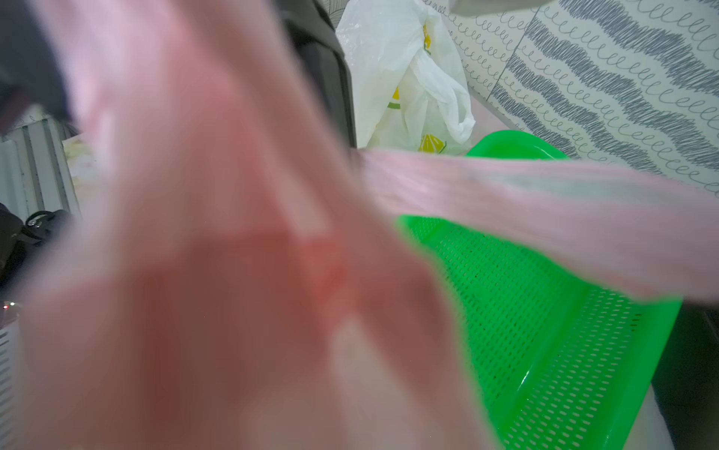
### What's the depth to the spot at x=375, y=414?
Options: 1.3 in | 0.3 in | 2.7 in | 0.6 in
2.7 in

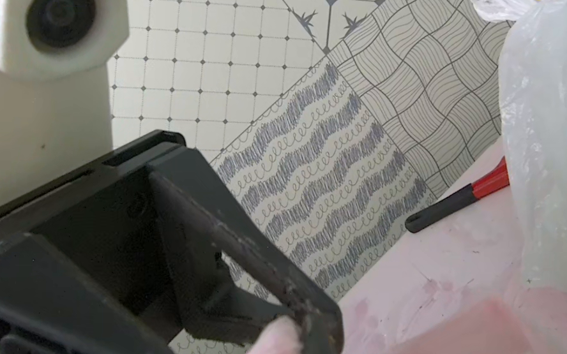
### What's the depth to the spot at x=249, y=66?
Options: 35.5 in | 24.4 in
24.4 in

